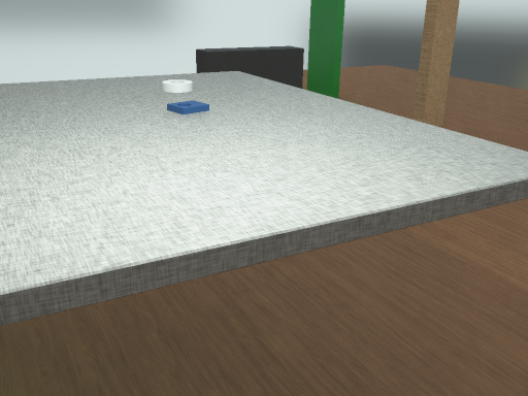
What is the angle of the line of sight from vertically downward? approx. 69 degrees
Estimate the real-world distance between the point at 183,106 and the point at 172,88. approx. 9.0 in
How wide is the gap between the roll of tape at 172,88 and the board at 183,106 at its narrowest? approx. 6.4 in
